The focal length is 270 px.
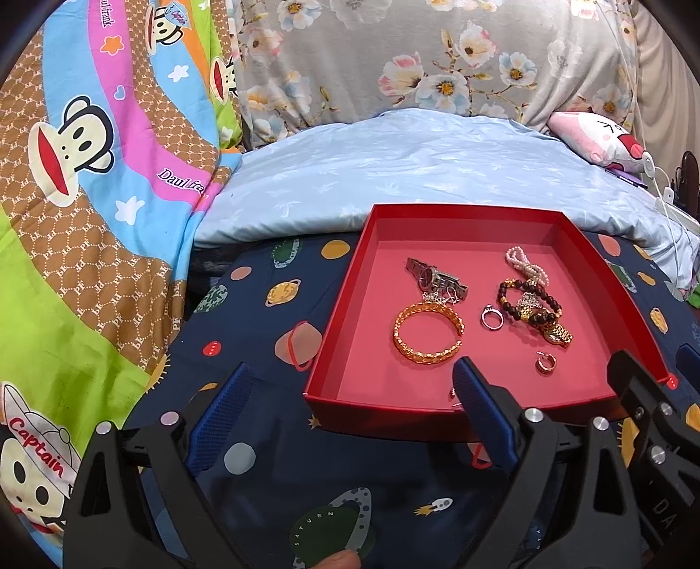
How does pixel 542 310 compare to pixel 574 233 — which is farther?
pixel 574 233

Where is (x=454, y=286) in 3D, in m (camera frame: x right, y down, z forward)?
(0.096, 0.002, 0.235)

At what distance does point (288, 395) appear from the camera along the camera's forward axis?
0.593 ft

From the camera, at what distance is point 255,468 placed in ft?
0.447

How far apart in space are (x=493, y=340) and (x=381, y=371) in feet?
0.308

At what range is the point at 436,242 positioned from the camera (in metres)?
0.305

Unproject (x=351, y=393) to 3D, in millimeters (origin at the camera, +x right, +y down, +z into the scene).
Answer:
(1, 75, 175)

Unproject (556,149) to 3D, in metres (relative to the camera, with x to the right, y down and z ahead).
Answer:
(0.719, -0.473, 0.640)

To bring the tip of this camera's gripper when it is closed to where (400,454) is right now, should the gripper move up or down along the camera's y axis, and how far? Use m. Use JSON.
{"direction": "down", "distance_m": 0.067}

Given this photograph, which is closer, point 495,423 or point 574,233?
point 495,423

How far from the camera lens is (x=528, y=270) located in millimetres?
229

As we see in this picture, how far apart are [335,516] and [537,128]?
4.142 ft

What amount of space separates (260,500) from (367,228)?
24.9 centimetres

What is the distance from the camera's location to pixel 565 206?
288 millimetres

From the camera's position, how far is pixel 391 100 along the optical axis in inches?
33.91

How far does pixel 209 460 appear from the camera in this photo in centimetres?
6.2

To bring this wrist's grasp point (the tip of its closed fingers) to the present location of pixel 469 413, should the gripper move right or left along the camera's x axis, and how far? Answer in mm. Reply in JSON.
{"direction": "right", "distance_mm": 46}

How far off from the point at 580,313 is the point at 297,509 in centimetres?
28.0

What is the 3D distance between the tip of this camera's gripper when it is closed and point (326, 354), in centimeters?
2.8

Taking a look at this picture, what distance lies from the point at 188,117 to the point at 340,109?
24.58 inches

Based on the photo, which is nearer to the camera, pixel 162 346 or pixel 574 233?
pixel 574 233

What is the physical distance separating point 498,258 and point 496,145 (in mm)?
572

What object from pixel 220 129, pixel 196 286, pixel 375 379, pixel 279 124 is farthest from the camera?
pixel 279 124

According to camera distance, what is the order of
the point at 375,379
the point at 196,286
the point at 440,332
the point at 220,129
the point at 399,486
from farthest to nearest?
the point at 220,129, the point at 196,286, the point at 440,332, the point at 375,379, the point at 399,486

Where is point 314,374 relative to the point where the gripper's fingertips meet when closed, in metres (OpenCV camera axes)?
(-0.019, 0.013, 0.006)

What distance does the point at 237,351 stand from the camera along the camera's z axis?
221mm

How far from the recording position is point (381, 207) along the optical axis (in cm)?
30.2
